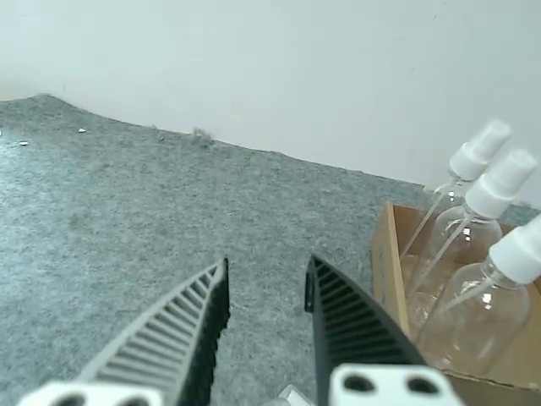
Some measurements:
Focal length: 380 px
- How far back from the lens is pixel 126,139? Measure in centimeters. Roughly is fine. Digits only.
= 55
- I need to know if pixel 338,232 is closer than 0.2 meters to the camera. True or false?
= False
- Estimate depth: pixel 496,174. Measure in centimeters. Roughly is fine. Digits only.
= 25
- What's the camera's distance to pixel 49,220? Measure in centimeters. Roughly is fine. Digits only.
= 41
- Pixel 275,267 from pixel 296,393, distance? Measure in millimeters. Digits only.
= 132
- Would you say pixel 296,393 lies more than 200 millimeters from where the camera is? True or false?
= True
